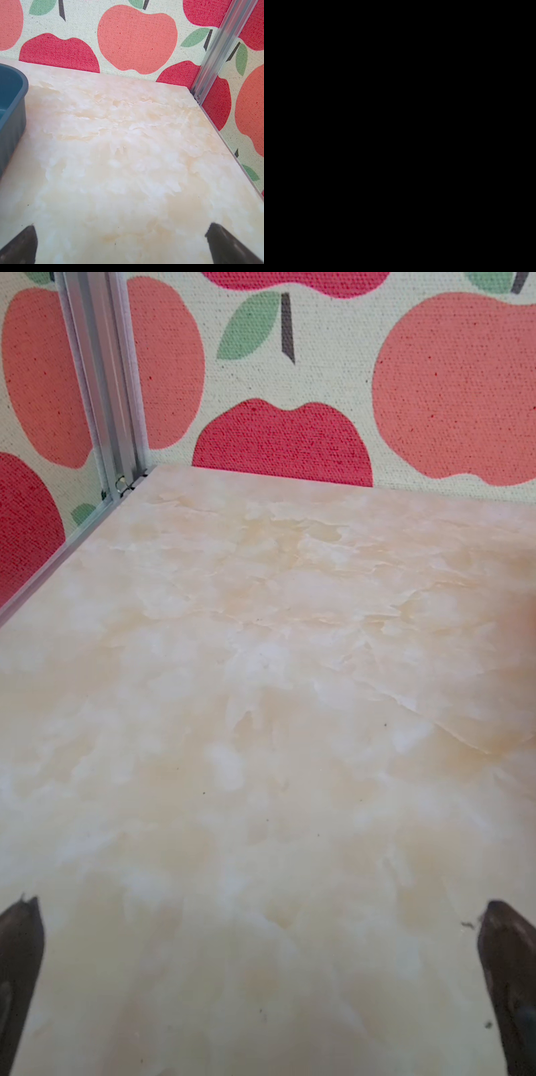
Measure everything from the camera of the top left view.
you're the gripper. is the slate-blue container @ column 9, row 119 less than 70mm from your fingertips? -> No
